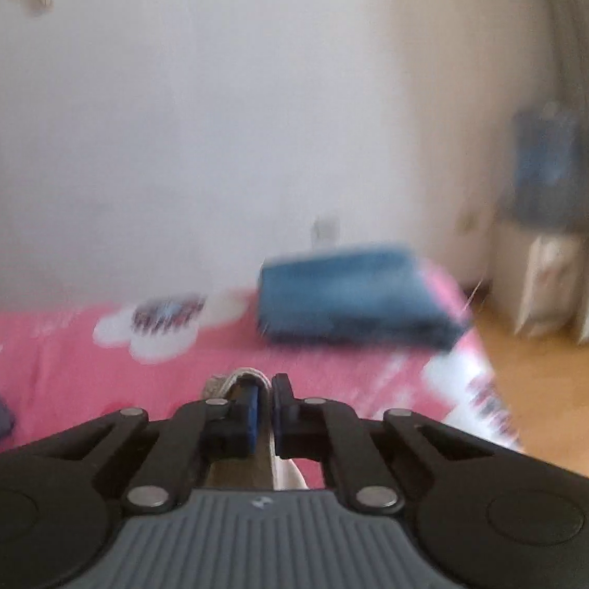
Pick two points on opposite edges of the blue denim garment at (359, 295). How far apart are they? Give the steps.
Physical size ≈ 22.6 cm
Opposite edges: (259, 290), (436, 300)
Apparent size = √((436 − 259)² + (300 − 290)²) = 177 px
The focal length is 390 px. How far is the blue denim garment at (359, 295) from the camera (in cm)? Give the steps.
Distance = focal length × physical size / apparent size = 390 × 22.6 / 177 = 49.8 cm
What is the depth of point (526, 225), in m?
0.998
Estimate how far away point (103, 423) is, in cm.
8.4
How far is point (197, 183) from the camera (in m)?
1.260
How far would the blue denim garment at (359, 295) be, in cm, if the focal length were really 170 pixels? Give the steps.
Distance = focal length × physical size / apparent size = 170 × 22.6 / 177 = 21.7 cm
